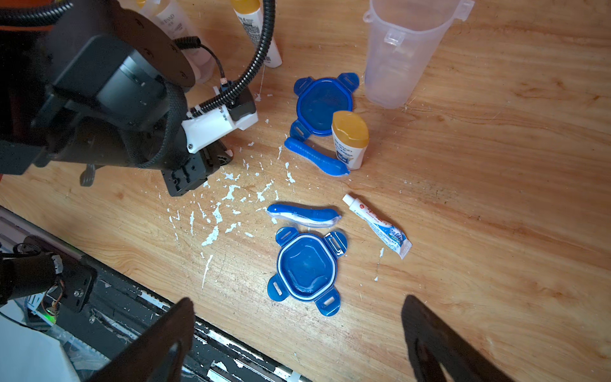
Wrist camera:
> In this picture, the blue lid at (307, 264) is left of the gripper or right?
right
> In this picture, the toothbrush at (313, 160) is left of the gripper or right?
right
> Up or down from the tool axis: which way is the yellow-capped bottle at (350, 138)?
up
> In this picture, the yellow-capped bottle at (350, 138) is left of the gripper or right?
right
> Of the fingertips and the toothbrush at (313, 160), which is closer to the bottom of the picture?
the fingertips
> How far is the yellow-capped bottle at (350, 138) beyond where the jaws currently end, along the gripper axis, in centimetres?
around 13.8 centimetres
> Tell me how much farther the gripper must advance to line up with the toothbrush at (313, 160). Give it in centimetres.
around 23.2 centimetres
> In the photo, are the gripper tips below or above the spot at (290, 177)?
below
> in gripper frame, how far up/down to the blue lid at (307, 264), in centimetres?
down by 14.2 centimetres
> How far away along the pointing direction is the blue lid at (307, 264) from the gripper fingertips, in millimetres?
around 165 millimetres
